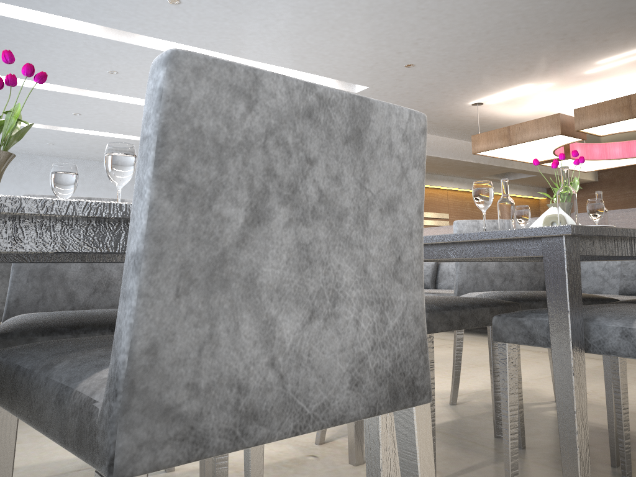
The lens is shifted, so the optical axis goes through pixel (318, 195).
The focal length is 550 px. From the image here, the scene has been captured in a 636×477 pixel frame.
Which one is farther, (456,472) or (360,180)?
(456,472)

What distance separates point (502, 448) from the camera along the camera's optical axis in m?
1.70

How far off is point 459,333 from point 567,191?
945 mm

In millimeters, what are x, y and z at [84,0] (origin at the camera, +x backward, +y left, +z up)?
(-3963, 1688, 1407)

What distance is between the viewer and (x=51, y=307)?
1.40 meters

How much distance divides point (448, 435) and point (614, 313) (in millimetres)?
919

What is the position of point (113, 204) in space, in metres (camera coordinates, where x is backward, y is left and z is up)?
(-0.63, 0.23, -0.01)

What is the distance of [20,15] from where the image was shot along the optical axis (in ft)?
14.0

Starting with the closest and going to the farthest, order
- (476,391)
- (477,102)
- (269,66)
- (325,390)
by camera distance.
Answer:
1. (325,390)
2. (476,391)
3. (269,66)
4. (477,102)

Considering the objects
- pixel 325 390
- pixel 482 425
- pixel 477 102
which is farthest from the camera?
pixel 477 102

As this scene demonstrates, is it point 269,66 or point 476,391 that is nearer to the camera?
point 476,391

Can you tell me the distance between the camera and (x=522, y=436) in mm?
1696

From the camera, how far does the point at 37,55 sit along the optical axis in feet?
16.3

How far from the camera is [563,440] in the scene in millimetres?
1051

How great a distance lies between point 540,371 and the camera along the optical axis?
2961 mm

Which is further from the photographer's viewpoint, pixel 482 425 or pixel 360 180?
pixel 482 425

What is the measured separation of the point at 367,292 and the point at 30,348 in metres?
0.47

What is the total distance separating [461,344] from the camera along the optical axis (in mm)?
2249

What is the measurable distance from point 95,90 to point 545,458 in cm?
565

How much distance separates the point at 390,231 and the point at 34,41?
16.0 feet

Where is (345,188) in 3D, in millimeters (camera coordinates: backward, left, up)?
(-635, -31, 8)

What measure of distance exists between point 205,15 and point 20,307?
10.8 ft

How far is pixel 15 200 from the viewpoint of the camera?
1.88 feet
